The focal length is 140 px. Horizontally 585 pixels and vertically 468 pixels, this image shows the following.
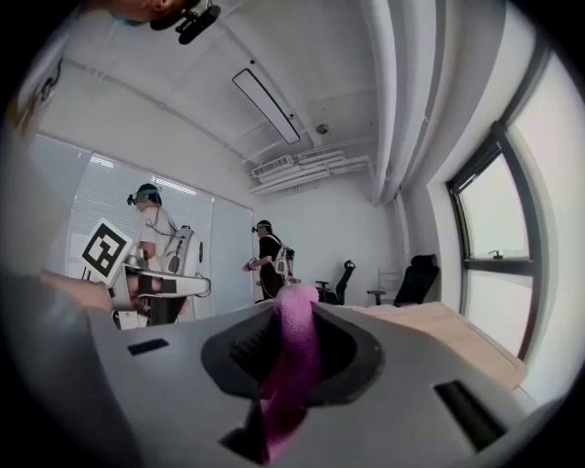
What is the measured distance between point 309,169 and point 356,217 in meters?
1.27

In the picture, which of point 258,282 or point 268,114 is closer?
point 268,114

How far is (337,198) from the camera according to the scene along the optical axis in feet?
8.84

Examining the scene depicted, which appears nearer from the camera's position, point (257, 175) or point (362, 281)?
point (362, 281)

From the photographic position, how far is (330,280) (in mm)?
2487

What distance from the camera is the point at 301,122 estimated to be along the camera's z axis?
77.43 inches

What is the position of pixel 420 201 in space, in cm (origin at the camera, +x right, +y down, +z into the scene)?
(155.9, -40.3, 135.0)

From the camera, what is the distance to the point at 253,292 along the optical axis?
3.04 meters

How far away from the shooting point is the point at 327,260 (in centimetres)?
257.7

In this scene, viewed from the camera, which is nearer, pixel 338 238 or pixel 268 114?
pixel 268 114

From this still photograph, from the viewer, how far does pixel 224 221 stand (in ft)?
8.41

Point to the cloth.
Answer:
(292, 356)

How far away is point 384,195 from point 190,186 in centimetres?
330.1

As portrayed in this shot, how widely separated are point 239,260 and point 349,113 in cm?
344.7

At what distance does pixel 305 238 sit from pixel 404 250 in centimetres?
180.3

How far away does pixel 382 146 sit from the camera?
0.98 metres

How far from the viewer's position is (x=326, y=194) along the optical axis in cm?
281.3

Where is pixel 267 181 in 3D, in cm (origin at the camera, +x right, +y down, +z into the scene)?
(-63.3, -115.5, 289.6)
